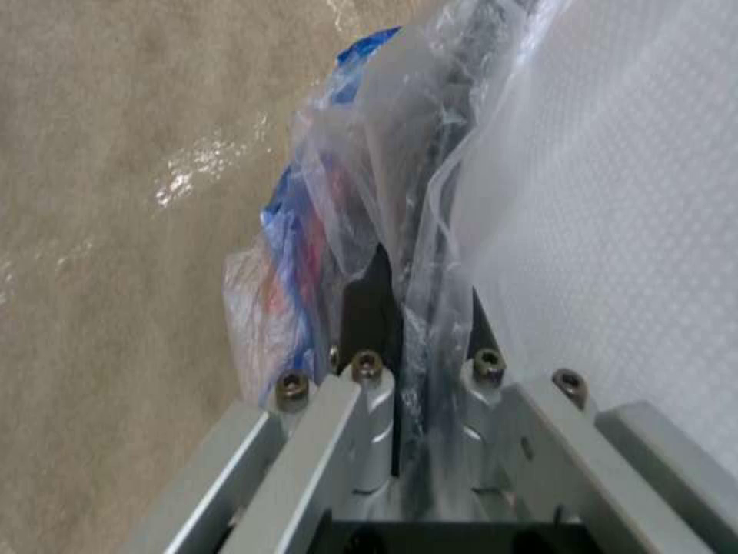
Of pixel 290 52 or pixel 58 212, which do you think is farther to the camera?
pixel 290 52

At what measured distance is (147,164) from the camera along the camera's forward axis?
0.427m

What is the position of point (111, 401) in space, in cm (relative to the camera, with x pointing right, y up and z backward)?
(-26.9, -9.8, -39.3)

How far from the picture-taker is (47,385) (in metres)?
0.374

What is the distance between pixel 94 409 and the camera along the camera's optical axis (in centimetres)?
38.7

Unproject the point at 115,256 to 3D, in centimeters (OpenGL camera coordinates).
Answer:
(-27.3, 1.6, -40.6)

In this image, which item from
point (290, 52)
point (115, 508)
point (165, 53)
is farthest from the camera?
point (290, 52)

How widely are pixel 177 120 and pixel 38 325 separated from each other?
0.709 feet

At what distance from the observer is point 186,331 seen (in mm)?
428

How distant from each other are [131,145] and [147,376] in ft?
0.639

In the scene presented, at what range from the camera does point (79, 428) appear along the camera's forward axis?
1.250 ft

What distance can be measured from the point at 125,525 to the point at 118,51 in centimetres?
38.9

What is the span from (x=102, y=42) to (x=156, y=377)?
0.287 m

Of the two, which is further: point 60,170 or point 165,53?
point 165,53

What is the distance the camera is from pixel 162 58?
17.48 inches

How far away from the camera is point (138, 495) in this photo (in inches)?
15.55

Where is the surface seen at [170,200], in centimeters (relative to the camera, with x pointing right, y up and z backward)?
(-22.7, 6.5, -43.4)

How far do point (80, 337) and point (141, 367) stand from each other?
6.2 centimetres

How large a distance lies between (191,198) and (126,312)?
4.62 inches

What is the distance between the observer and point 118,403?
15.57 inches

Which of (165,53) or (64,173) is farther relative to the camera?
(165,53)

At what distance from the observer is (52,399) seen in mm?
375

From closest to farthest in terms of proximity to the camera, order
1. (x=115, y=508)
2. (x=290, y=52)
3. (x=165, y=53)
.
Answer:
(x=115, y=508) < (x=165, y=53) < (x=290, y=52)
